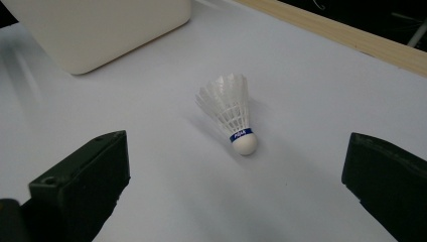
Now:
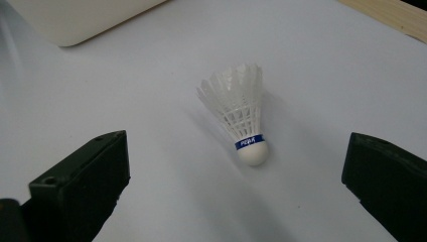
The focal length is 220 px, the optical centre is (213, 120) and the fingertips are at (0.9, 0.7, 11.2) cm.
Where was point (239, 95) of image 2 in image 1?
[230, 97]
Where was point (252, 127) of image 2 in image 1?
[242, 123]
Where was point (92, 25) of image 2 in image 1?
[102, 55]
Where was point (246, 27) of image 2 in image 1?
[231, 51]
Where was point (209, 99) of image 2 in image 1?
[207, 103]
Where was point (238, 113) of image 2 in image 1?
[230, 112]
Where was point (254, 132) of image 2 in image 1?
[244, 127]
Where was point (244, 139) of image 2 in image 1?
[236, 132]
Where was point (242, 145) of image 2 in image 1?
[235, 137]
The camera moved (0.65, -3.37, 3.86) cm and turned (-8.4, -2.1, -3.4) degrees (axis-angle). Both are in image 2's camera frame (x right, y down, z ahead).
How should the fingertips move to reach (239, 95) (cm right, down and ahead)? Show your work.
Same point in image 1: (230, 97)
Lens distortion: small
Without the rotation = (230, 97) rotated by (8.4, 2.1, 3.4) degrees = (241, 65)
Shift in y = 65 − 95 = -30 px
Pixels from centre = 65 − 120 = -55 px
Depth = (focal length × move down − pixels from centre × move ahead) ÷ shift = (220 × (-3.37) − (-55) × 3.86) ÷ (-30) = (-741.4 − (-212.3)) ÷ (-30) = -529.1 ÷ (-30) = 17.6 cm
Right of the camera = (x − centre x) × depth ÷ focal length = (239 − 213) × 17.6 ÷ 220 = 2.1 cm
Down from the camera = (y − centre y) × depth ÷ focal length = (95 − 120) × 17.6 ÷ 220 = -2.0 cm
Offset = (right, down, depth) − fingertips = (2.1, -2.0, 17.6) − (0.9, 0.7, 11.2) = (1.2, -2.7, 6.4) cm
Between the fingers? no
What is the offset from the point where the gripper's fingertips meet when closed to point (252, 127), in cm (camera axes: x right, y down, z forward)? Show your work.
Same point in image 1: (242, 123)
Lens distortion: small
Without the rotation = (242, 123) rotated by (8.4, 2.1, 3.4) degrees = (251, 93)
Shift in y = 93 − 127 = -34 px
Pixels from centre = 93 − 120 = -27 px
Depth = (focal length × move down − pixels from centre × move ahead) ÷ shift = (220 × (-3.37) − (-27) × 3.86) ÷ (-34) = (-741.4 − (-104.22)) ÷ (-34) = -637.18 ÷ (-34) = 18.7 cm
Right of the camera = (x − centre x) × depth ÷ focal length = (252 − 213) × 18.7 ÷ 220 = 3.3 cm
Down from the camera = (y − centre y) × depth ÷ focal length = (127 − 120) × 18.7 ÷ 220 = 0.6 cm
Offset = (right, down, depth) − fingertips = (3.3, 0.6, 18.7) − (0.9, 0.7, 11.2) = (2.4, -0.1, 7.5) cm
Between the fingers? no
